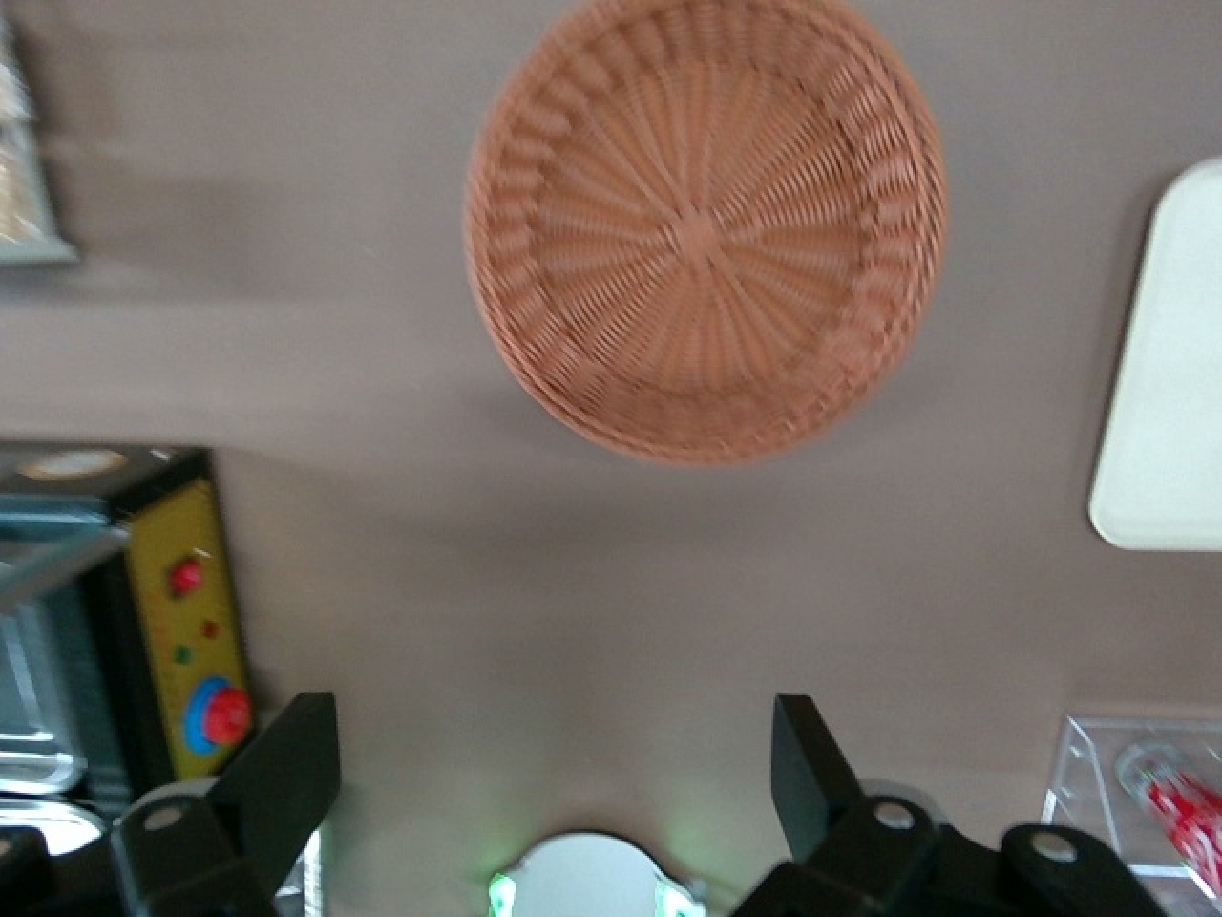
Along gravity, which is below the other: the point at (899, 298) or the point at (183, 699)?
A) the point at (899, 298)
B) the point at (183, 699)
A
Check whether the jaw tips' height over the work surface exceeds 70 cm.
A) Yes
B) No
B
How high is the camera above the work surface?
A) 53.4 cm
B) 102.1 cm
A
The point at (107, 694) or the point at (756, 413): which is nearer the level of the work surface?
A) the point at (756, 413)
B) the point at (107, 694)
A
